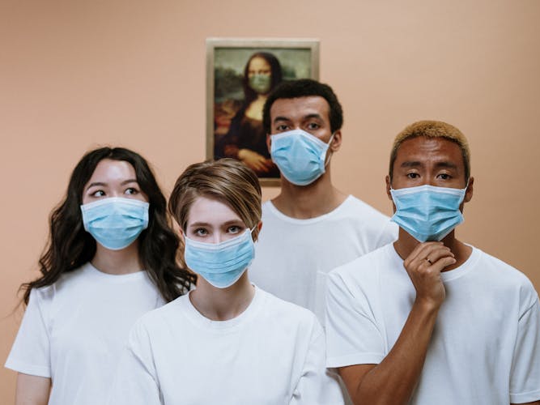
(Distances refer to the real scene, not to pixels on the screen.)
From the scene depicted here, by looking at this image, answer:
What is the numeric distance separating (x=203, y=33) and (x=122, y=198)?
1.60 m

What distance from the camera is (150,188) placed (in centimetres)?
249

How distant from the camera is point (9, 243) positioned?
3.73m

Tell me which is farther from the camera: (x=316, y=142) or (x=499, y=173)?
(x=499, y=173)

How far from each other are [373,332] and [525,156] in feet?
7.08

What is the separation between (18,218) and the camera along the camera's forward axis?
12.2 feet

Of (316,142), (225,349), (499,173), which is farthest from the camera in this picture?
(499,173)

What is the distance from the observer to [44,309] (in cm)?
240

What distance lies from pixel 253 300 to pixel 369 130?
6.17 feet

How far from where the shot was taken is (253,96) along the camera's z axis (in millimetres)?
3691

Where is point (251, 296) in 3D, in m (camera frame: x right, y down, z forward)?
(-0.06, 0.30, 2.06)

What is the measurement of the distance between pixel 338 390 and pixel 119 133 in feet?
7.46

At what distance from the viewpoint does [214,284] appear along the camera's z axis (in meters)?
2.01

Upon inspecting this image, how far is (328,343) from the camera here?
1.96m

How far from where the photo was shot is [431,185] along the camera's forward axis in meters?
1.94

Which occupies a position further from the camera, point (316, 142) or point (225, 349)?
point (316, 142)

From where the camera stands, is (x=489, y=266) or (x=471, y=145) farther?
(x=471, y=145)

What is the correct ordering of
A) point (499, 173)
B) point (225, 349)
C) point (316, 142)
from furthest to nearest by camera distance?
1. point (499, 173)
2. point (316, 142)
3. point (225, 349)

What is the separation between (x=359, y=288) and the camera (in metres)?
1.98

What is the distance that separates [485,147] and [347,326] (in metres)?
2.09

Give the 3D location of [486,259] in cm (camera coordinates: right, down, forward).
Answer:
(68, 18, 203)

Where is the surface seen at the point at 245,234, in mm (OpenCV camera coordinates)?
(-76, 100, 2010)

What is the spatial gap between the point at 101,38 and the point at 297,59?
113 cm
